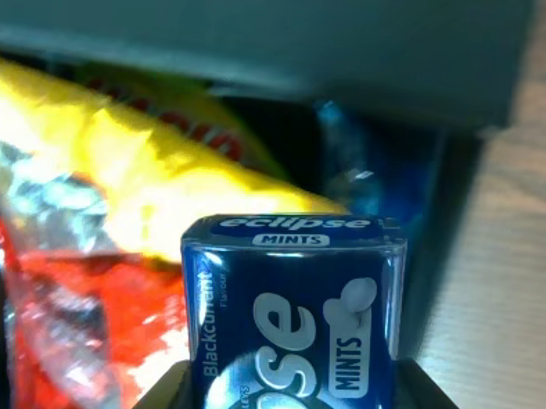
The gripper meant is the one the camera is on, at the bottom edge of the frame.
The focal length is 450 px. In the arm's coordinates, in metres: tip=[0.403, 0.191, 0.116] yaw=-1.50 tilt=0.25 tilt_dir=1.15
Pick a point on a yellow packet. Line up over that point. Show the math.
Yellow packet: pixel (103, 182)
Going straight down, the gripper lands at: (284, 396)
Offset right in the image ≈ -0.075 m
Offset up in the image ≈ 0.031 m
Image right, in the arm's axes = (cos(yaw), sin(yaw)) = (cos(-1.50), sin(-1.50)) = (0.071, -0.997)
Image up, in the arm's axes = (-sin(yaw), cos(yaw)) = (0.997, 0.071)
Move = offset right · image right + offset up · image up = -0.075 · (0.071, -0.997) + 0.031 · (0.997, 0.071) = (0.026, 0.077) m
New position = tip + move = (0.403, 0.191) + (0.026, 0.077) = (0.429, 0.268) m
Distance to move = √(0.026² + 0.077²) = 0.081 m
Lined up already (within 0.02 m)? 0.081 ≥ 0.02, so no
